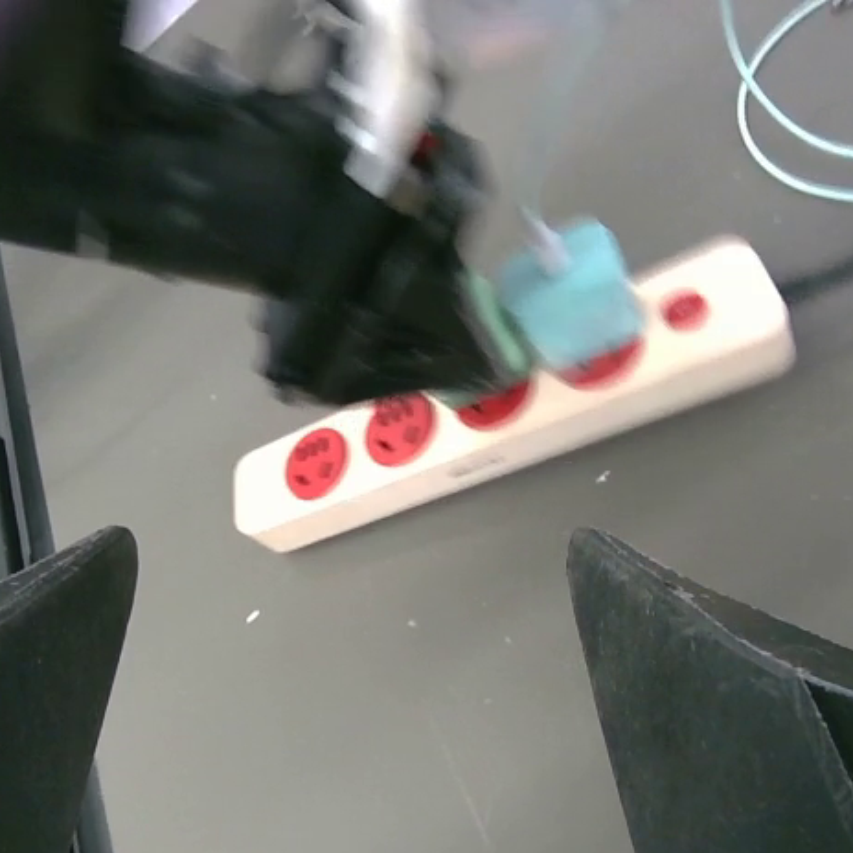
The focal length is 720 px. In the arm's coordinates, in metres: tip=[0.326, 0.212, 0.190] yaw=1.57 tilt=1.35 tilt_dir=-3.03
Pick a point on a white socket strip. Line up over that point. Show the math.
White socket strip: pixel (719, 339)
Where the gripper would land: (545, 668)
Offset right in the picture ~ 0.086 m
Offset up in the picture ~ 0.101 m
Picture right, in the arm's axes = (cos(yaw), sin(yaw)) = (cos(1.57), sin(1.57)) = (0.001, 1.000)
Picture up, in the arm's axes = (-sin(yaw), cos(yaw)) = (-1.000, 0.001)
Move = offset right * picture right + offset up * picture up = 0.086 * (0.001, 1.000) + 0.101 * (-1.000, 0.001) = (-0.101, 0.086) m
New position = tip + move = (0.326, 0.212) + (-0.101, 0.086) = (0.225, 0.298) m
Distance to move = sqrt((-0.101)**2 + 0.086**2) = 0.133 m
Already lined up (within 0.02 m)? 0.133 >= 0.02, so no
